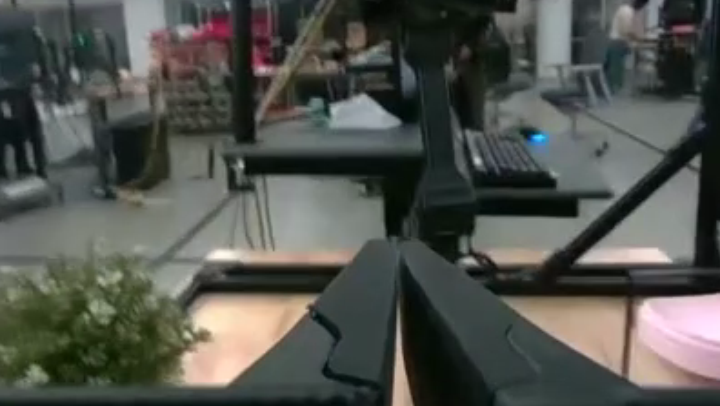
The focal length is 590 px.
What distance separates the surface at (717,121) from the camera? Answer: Approx. 29.2 inches.
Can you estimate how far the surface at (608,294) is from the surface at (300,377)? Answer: Approx. 34.9 inches.
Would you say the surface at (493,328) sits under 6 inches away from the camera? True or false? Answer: True.
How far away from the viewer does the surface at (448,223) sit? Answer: Approx. 32.3 inches.
